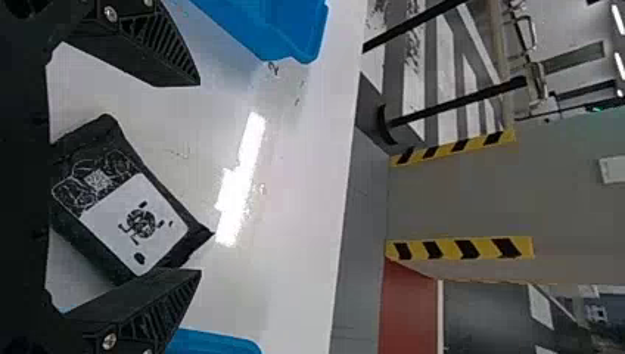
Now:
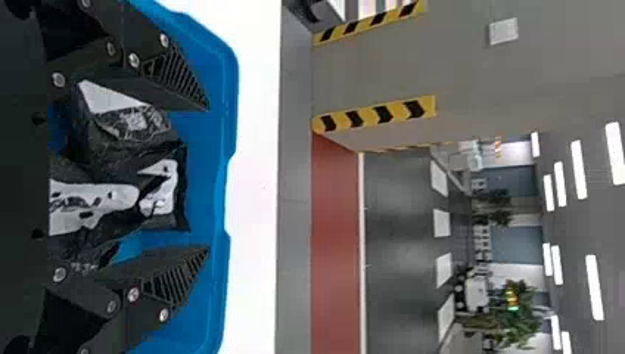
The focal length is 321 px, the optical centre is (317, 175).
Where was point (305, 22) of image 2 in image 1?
[382, 144]
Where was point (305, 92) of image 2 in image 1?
[379, 215]
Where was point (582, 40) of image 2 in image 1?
out of view
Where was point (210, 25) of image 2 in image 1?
[251, 264]
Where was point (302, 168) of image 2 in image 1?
[371, 301]
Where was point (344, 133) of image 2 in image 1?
[421, 263]
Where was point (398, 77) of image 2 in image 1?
[485, 209]
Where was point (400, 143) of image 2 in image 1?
[489, 277]
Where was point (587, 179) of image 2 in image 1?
out of view
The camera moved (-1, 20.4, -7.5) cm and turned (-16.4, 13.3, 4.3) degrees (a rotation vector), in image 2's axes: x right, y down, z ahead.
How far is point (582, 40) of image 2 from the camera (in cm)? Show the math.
Match in image 1: out of view, so can't triangulate
Estimated depth ≈ 148.8 cm
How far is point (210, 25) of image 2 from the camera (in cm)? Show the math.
Match in image 1: (251, 264)
Lens distortion: small
With the camera's turn undone = (251, 264) rotated by (16.4, -13.3, -4.3) degrees = (176, 180)
Parallax in y = 180 − 25 = 155 px
Pixels from centre = 180 − 175 = 5 px
Depth = (focal length × move down − pixels from centre × move ahead) ÷ parallax = (321 × 20.4 − 5 × (-7.5)) ÷ 155 = (6548.4 − (-37.5)) ÷ 155 = 6585.9 ÷ 155 = 42.5 cm
